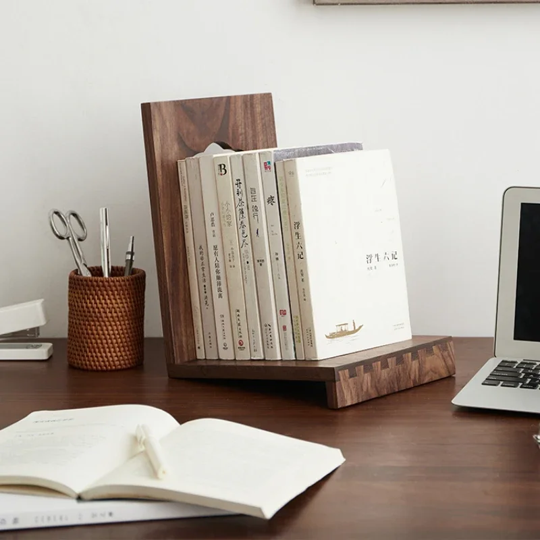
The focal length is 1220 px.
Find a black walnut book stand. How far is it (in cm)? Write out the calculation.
Location: (173, 283)
Edge pixels: (141, 107), (360, 401)
Span in pixels = √((360 − 141)² + (401 − 107)²) = 367 px
True span ≈ 39.0 cm
Depth = focal length × true span ÷ span in pixels = 1220 × 39.0 ÷ 367 = 129.6 cm
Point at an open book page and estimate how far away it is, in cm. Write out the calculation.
Location: (225, 469)
Edge pixels: (83, 493), (342, 461)
Span in pixels = √((342 − 83)² + (493 − 461)²) = 261 px
True span ≈ 21.7 cm
Depth = focal length × true span ÷ span in pixels = 1220 × 21.7 ÷ 261 = 101.4 cm
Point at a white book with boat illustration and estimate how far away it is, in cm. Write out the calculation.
Location: (347, 253)
Edge pixels: (339, 154), (357, 350)
Span in pixels = √((357 − 339)² + (350 − 154)²) = 197 px
True span ≈ 20.4 cm
Depth = focal length × true span ÷ span in pixels = 1220 × 20.4 ÷ 197 = 126.3 cm
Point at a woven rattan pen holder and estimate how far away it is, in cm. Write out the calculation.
Location: (105, 320)
Edge pixels: (101, 370), (112, 267)
Span in pixels = √((112 − 101)² + (370 − 267)²) = 104 px
True span ≈ 11.4 cm
Depth = focal length × true span ÷ span in pixels = 1220 × 11.4 ÷ 104 = 133.7 cm
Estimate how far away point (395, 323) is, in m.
1.29
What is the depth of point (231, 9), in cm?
143.0
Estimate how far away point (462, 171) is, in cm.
143.8
